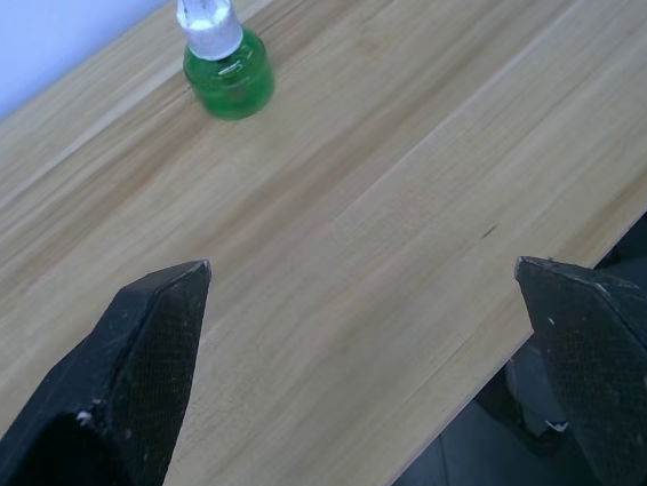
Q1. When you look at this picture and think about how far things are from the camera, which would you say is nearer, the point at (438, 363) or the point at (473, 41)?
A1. The point at (438, 363), by the look of it.

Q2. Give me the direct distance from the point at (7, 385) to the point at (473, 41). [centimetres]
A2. Roughly 31.3 cm.

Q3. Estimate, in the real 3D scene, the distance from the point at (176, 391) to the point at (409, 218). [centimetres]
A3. Close to 16.6 cm.

